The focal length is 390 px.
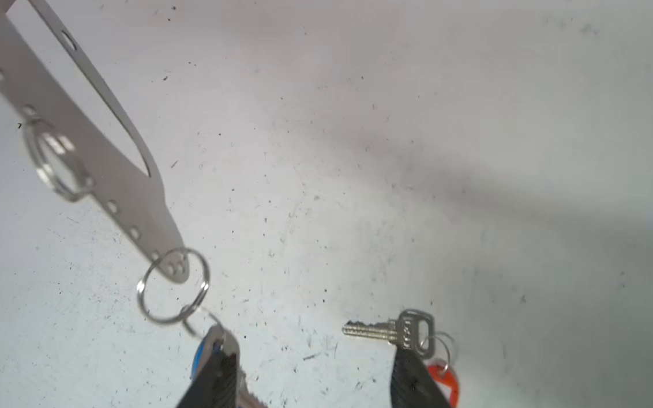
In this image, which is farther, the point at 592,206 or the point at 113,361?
the point at 113,361

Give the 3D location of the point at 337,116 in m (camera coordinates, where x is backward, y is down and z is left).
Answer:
(-0.302, -0.066, -0.008)

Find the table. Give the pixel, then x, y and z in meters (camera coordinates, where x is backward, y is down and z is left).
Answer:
[480, 106], at (-0.270, -0.065, -0.107)

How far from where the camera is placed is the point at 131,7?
1.424ft

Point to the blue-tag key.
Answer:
(254, 405)

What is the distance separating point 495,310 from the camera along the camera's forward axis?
231mm

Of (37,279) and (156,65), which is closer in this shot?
(37,279)

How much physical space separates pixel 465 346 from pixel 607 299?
76 millimetres

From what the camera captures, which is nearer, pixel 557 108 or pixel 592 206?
pixel 592 206

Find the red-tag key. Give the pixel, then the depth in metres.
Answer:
(401, 329), 0.242 metres

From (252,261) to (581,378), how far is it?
7.78 inches

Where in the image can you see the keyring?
(201, 276)

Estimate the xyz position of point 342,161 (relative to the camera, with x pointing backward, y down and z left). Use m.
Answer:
(-0.288, -0.031, -0.012)

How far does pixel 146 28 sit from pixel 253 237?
0.931 ft

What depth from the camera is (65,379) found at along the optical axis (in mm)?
298

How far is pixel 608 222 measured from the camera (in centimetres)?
22.8

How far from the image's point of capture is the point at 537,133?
25.4 cm

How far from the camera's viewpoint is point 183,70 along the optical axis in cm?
37.0

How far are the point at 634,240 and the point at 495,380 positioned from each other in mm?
104

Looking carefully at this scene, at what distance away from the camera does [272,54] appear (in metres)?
0.343

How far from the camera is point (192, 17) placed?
15.52 inches
